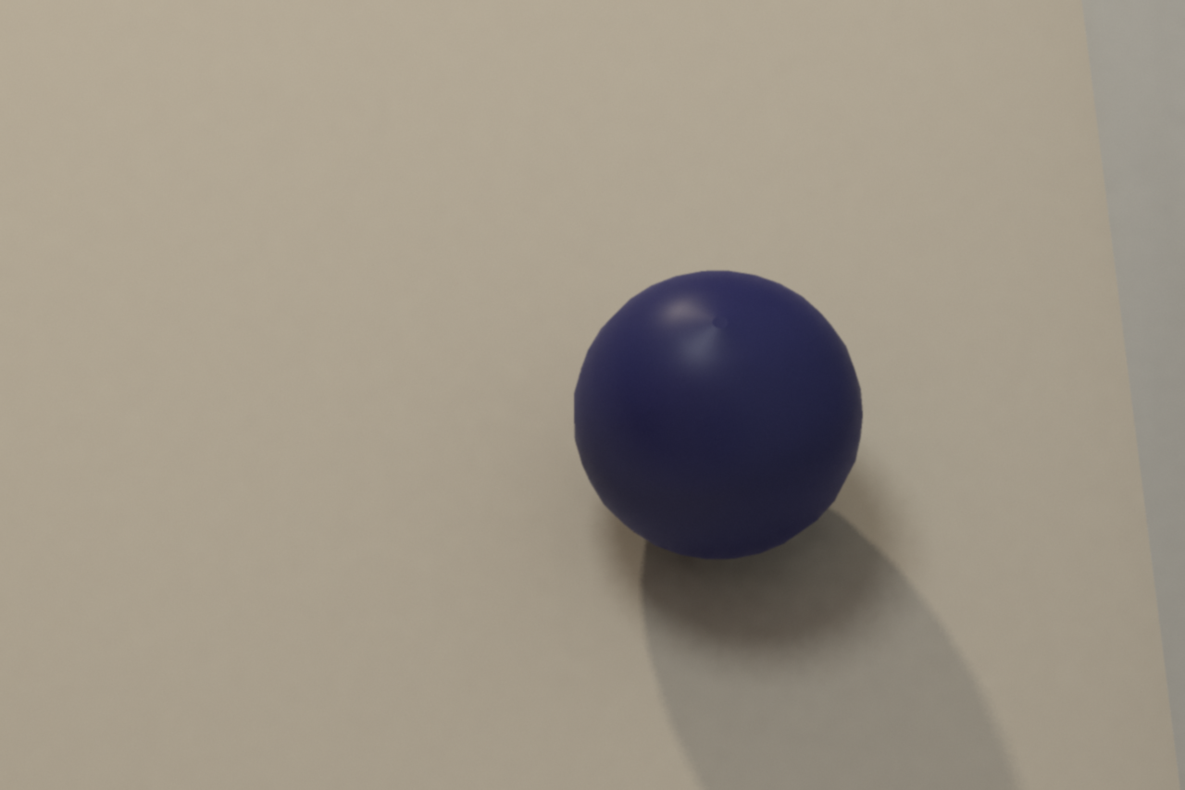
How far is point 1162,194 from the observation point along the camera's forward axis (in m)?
0.512

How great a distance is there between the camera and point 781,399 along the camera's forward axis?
1.615ft

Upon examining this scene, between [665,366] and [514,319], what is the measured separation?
0.230 ft

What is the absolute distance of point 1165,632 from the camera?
510 mm

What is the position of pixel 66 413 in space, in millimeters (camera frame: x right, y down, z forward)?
(-92, 3, 546)

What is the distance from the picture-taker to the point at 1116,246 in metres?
0.561

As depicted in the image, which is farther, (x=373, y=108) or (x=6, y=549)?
(x=373, y=108)

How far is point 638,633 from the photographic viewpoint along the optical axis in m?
0.516

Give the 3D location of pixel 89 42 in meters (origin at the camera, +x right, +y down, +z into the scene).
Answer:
(-0.097, -0.068, 0.602)

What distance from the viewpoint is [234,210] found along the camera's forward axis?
1.886 feet

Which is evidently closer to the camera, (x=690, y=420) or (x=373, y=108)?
(x=690, y=420)

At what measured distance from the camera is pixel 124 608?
1.708 feet

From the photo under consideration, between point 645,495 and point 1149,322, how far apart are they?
0.308 ft

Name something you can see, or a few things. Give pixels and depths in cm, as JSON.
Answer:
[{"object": "ball", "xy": [717, 414], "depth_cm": 49.0}]

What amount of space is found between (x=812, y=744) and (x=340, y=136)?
0.517 feet

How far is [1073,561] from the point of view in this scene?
52.4 cm

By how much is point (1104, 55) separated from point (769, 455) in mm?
129
